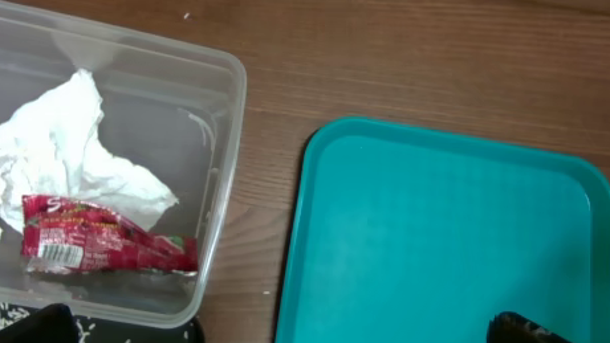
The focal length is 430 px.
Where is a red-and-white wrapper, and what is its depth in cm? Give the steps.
Location: (80, 239)
Edges: (24, 233), (192, 237)
Apparent span = √((192 − 24)² + (237 − 233)²) = 168 px
Actual span ≈ 12.4 cm
Depth = focal length × actual span / apparent span = 430 × 12.4 / 168 = 31.7 cm
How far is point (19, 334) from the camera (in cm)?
7.6
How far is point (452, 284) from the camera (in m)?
0.385
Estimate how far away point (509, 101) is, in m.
0.428
